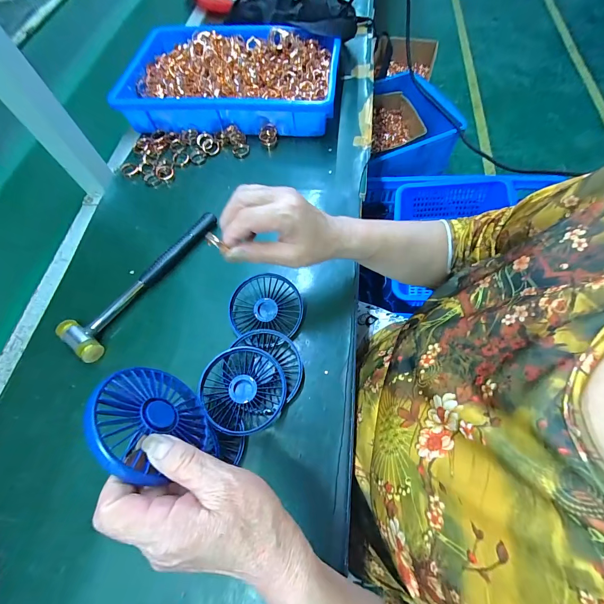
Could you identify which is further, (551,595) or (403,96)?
(403,96)

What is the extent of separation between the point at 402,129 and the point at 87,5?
41.41 inches

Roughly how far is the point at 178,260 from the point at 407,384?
32.0cm

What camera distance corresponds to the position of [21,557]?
285 millimetres

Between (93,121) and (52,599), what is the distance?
30.24 inches

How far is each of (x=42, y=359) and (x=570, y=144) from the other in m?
2.149

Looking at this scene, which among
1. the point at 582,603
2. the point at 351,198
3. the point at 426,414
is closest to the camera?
the point at 582,603

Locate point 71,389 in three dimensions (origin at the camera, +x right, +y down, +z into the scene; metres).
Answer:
(-0.266, 0.101, 0.351)

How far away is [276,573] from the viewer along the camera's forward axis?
0.606 ft

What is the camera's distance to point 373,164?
107.8cm

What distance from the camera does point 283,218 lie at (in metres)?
0.257

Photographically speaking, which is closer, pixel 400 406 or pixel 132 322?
pixel 400 406

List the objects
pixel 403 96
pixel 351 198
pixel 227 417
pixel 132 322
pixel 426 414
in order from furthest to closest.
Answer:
pixel 403 96 > pixel 351 198 > pixel 132 322 > pixel 227 417 > pixel 426 414

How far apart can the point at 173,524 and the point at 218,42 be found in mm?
686

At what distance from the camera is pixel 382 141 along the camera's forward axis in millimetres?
1197

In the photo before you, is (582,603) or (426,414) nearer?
(582,603)

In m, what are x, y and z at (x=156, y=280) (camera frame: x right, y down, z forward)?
(-0.190, -0.028, 0.398)

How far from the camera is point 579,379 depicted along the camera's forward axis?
0.153 m

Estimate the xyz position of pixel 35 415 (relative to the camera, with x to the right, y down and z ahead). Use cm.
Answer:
(-29.8, 12.7, 34.1)

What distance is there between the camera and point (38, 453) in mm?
323

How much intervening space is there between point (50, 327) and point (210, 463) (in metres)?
0.329

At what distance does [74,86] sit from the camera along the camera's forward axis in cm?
61.5

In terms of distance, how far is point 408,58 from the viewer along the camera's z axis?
1.488m
